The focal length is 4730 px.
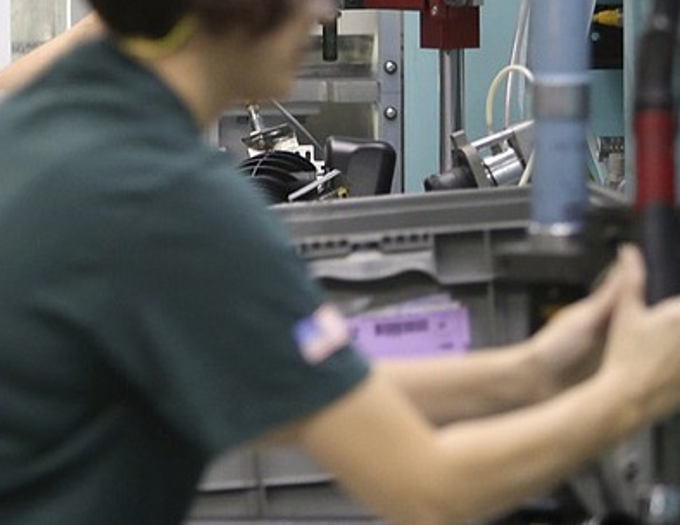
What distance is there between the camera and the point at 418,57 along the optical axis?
10.6 meters

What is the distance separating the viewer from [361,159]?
628cm

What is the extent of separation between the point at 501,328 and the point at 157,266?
5.83 feet

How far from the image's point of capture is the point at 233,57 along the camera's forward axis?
3.15 meters

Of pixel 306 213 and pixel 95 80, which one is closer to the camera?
pixel 95 80

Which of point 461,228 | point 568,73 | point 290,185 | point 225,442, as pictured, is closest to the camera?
point 225,442

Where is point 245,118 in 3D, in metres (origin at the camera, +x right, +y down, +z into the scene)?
(-0.23, -0.35, 11.35)

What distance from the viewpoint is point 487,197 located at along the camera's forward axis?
4.69 metres

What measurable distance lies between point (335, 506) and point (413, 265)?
0.25 metres

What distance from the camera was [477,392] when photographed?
11.6 ft

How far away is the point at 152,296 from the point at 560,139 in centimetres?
89

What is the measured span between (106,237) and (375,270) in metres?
1.74

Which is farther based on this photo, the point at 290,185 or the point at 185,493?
the point at 290,185

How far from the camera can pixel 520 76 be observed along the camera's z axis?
27.0ft

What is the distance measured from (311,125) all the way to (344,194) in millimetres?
5573

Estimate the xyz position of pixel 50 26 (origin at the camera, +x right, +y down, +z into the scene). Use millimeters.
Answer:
(-533, -435, 8727)

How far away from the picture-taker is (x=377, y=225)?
4709 mm

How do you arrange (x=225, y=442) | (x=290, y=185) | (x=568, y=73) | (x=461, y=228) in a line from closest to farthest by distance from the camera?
(x=225, y=442), (x=568, y=73), (x=461, y=228), (x=290, y=185)

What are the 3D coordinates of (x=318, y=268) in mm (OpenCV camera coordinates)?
(-21, 6, 4692)

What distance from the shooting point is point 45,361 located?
2.97 meters

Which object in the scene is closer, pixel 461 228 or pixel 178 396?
pixel 178 396

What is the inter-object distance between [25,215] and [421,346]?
67.5 inches

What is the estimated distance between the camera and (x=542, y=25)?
379 centimetres
